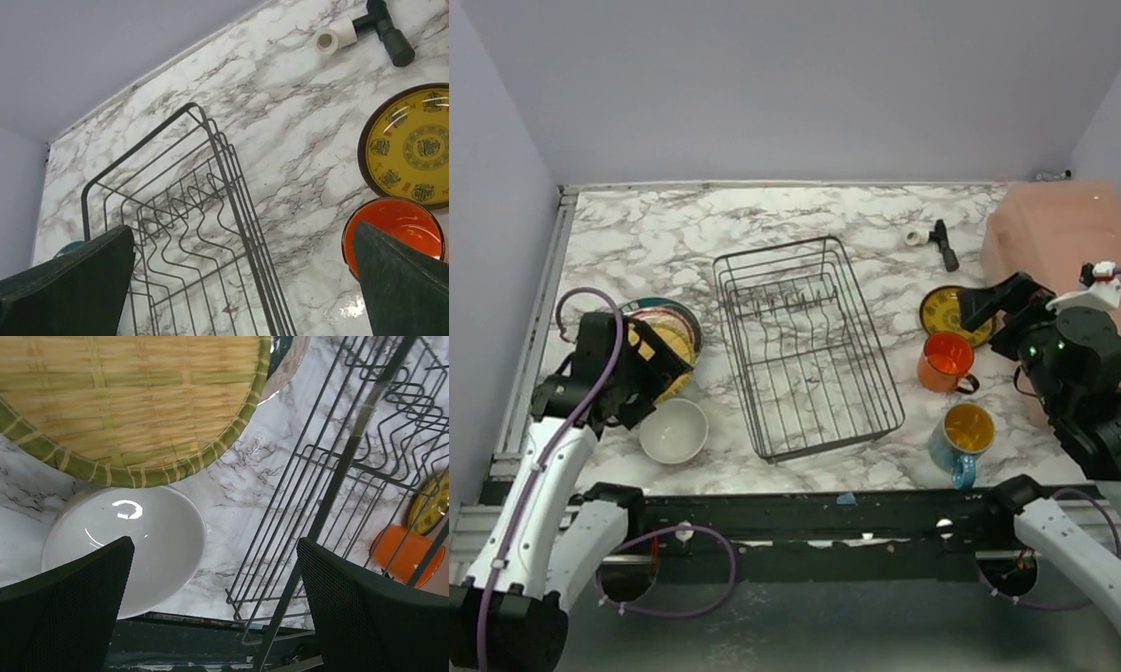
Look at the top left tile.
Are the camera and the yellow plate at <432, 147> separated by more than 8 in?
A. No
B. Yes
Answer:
B
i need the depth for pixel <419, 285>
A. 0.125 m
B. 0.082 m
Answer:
B
